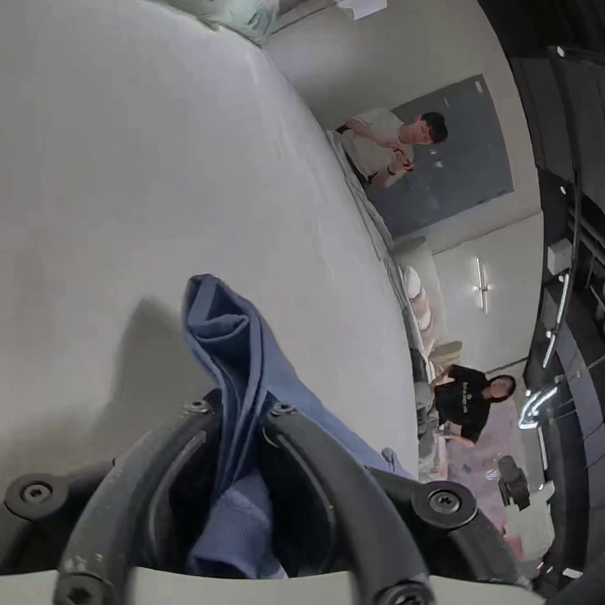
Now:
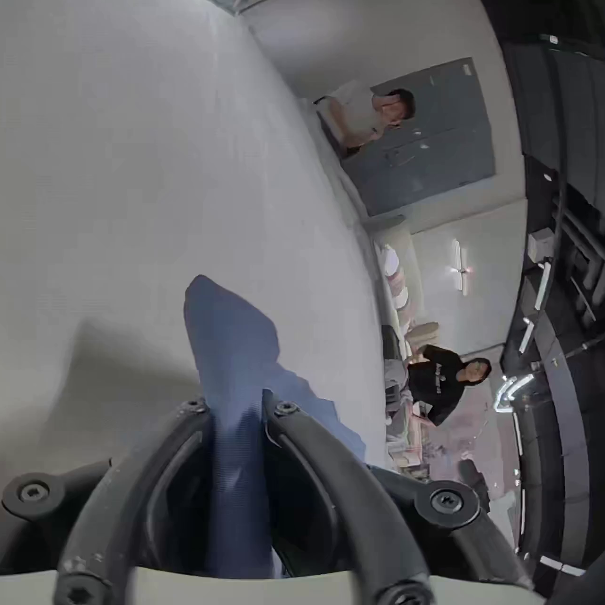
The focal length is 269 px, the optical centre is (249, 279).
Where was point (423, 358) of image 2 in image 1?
[448, 378]
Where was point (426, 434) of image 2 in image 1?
[450, 453]
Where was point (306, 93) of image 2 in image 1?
[329, 124]
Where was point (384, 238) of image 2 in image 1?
[406, 260]
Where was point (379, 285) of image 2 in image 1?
[404, 308]
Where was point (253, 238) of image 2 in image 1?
[319, 285]
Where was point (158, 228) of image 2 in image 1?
[258, 289]
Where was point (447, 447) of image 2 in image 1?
[471, 466]
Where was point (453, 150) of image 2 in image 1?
[470, 168]
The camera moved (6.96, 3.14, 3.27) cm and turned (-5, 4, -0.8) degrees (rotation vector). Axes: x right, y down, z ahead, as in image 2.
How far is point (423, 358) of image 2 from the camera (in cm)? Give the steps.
In image 1: (448, 378)
Lens distortion: too large to triangulate
Depth ≈ 183.8 cm
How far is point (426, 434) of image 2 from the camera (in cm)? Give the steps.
In image 1: (450, 453)
Lens distortion: too large to triangulate
Depth ≈ 453.3 cm
